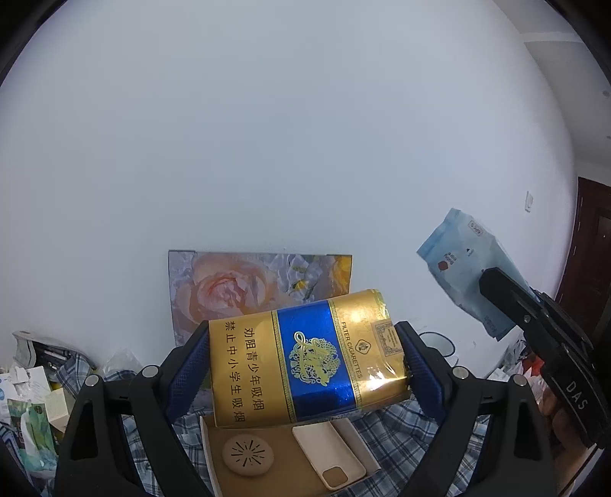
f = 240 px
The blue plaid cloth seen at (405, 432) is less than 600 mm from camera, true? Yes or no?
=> yes
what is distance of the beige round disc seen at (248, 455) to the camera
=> around 254 mm
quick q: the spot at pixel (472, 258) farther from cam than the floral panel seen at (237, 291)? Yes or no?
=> no
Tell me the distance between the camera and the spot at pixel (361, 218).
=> around 405 mm
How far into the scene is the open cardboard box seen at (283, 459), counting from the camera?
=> around 268 mm
